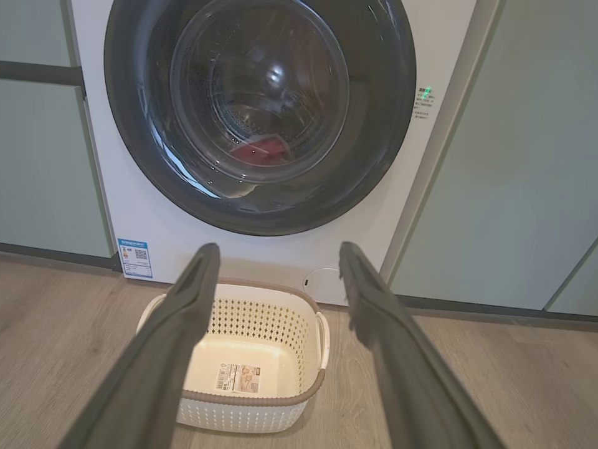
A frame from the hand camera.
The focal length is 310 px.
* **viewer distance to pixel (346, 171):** 54.5 cm
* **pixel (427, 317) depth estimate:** 83.8 cm
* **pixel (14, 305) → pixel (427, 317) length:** 103.5 cm
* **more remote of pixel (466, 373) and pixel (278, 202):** pixel (466, 373)
